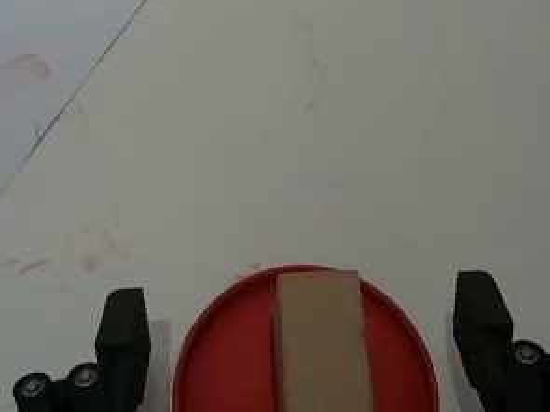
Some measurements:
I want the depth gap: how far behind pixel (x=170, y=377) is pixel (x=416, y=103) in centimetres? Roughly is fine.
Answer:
5 centimeters
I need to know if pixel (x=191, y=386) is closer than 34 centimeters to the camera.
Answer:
Yes
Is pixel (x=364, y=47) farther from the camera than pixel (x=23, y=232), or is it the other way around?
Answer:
Pixel (x=364, y=47)
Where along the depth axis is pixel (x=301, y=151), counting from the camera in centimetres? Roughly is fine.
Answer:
23 centimeters
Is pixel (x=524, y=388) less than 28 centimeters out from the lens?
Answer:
Yes
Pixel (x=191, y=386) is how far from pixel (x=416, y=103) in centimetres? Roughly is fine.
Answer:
12 centimeters
